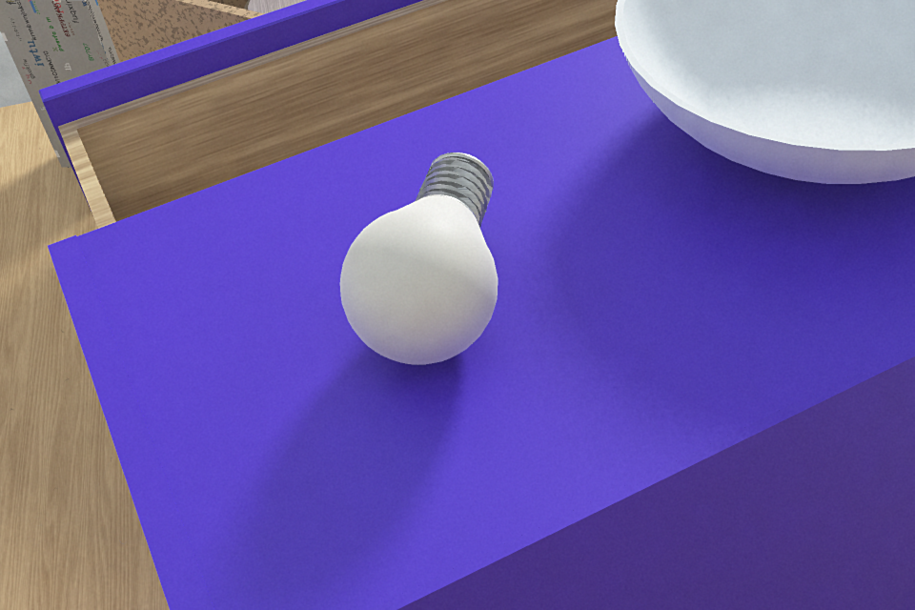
Question: Which one is closer to the lens, pixel (605, 18) or the bulb at pixel (425, 269), in this image?
Answer: The bulb at pixel (425, 269) is in front.

Question: Which one is closer to the lens, pixel (45, 122) or pixel (140, 468), in this image?
Answer: Pixel (140, 468) is in front.

Question: Which one is closer to the lens, pixel (15, 86) or pixel (379, 209), in this image?
Answer: Pixel (379, 209) is in front.

Question: Which one is closer to the lens, pixel (591, 571) or pixel (734, 71), in this image?
Answer: Pixel (591, 571) is in front.

